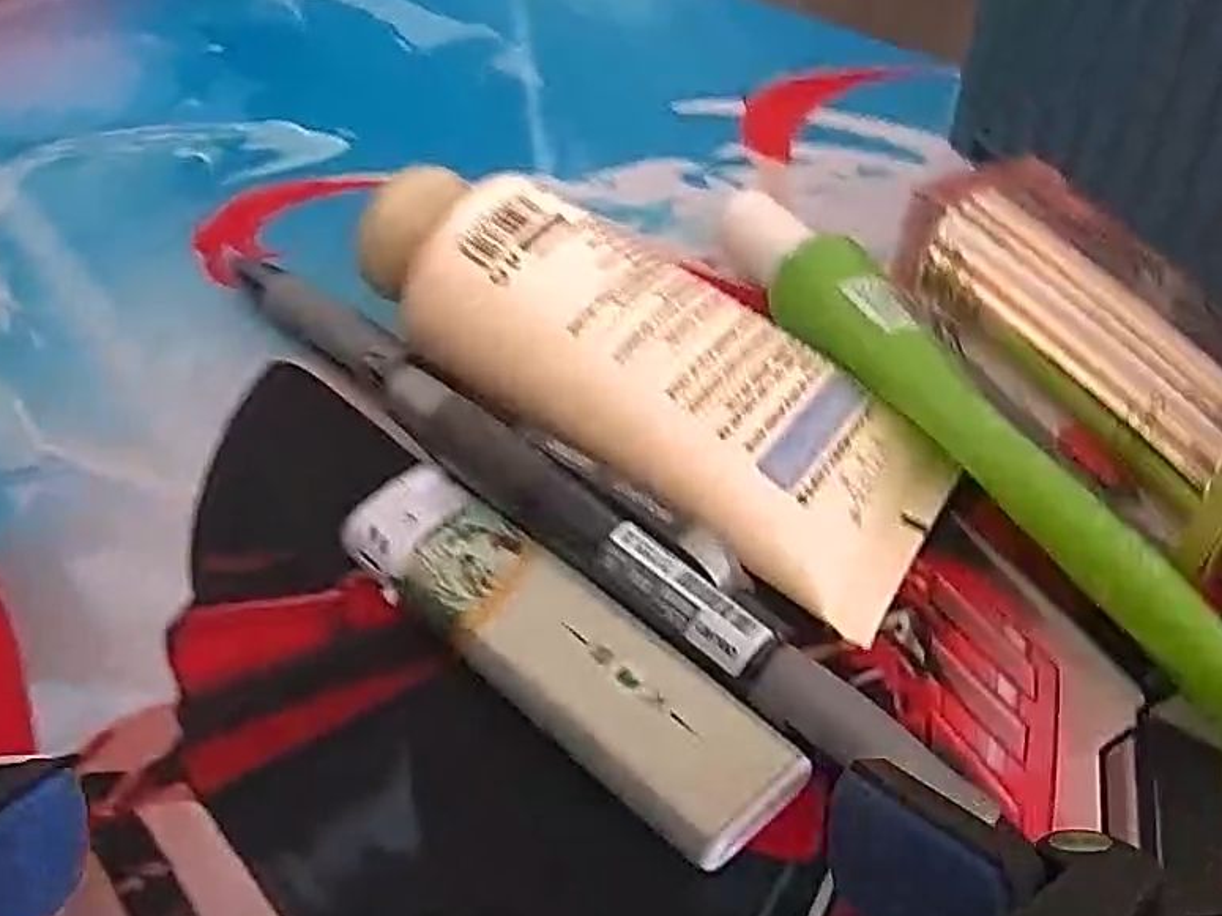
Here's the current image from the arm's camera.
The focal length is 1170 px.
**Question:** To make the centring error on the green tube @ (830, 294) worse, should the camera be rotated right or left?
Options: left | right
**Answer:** left

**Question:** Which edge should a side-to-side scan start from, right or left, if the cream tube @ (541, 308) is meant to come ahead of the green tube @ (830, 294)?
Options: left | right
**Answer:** left

